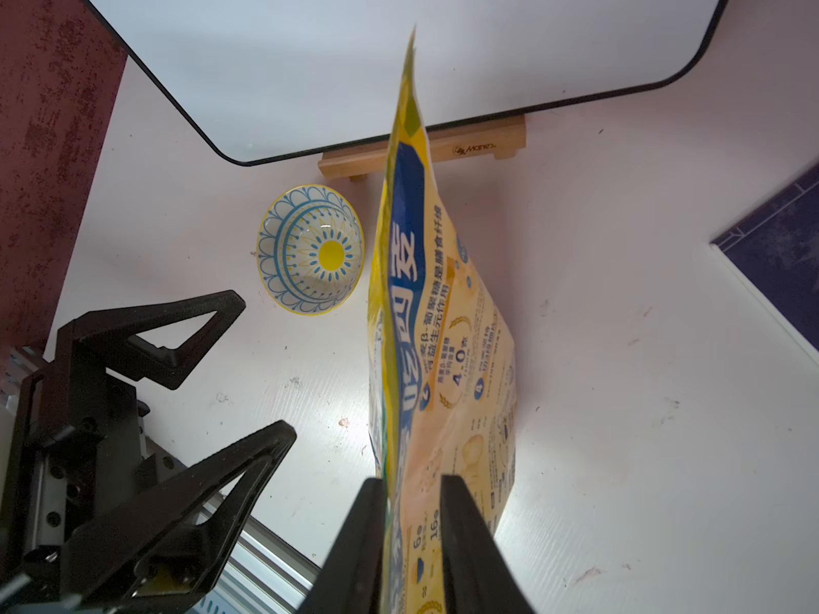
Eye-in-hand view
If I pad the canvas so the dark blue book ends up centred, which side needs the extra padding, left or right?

Right

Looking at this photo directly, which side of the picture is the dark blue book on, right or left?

Right

